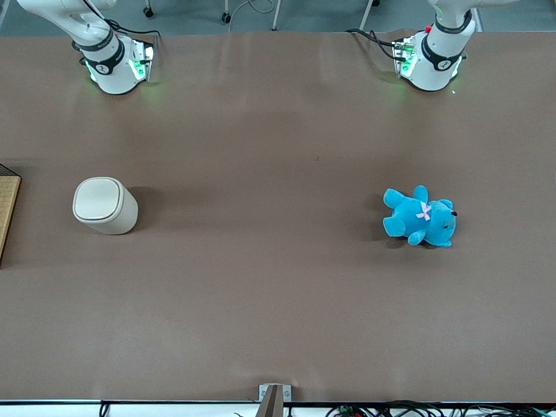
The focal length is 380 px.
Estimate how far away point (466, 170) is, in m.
1.172
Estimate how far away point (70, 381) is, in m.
0.982
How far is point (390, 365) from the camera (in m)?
0.979
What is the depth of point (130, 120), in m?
1.257
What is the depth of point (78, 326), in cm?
103.2
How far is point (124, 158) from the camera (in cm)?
120.9
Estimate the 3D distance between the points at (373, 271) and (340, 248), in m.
0.110
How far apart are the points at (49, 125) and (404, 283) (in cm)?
121.4
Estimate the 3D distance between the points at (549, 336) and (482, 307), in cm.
17.9
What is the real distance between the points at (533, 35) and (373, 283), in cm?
109.6
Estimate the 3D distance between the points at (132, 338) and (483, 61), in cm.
141.9
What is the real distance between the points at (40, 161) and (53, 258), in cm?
32.9
